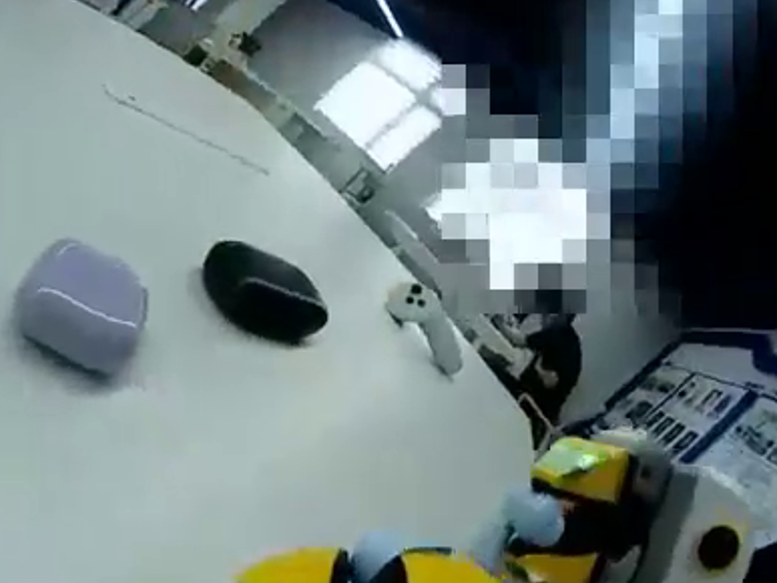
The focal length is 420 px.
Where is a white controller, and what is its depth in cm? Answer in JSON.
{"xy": [412, 302], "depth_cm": 51.9}
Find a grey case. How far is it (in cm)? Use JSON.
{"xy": [79, 302], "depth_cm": 11.2}
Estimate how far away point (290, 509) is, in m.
0.160
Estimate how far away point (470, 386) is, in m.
0.611
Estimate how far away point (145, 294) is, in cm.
14.6
